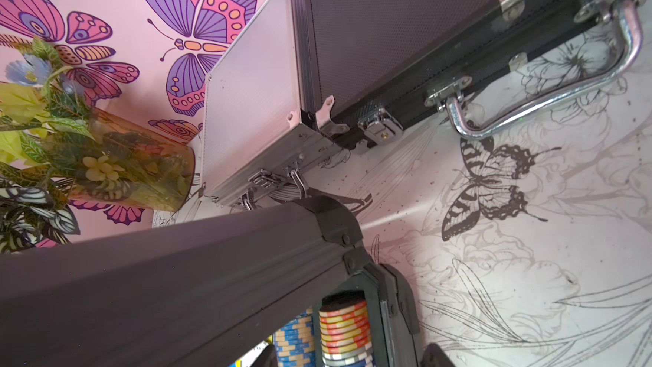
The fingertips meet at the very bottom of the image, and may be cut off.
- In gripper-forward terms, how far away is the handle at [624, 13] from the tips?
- That'd be 0.110 metres.
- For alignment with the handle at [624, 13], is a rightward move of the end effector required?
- yes
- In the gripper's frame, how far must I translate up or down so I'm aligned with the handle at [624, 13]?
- Move 0.120 metres up.
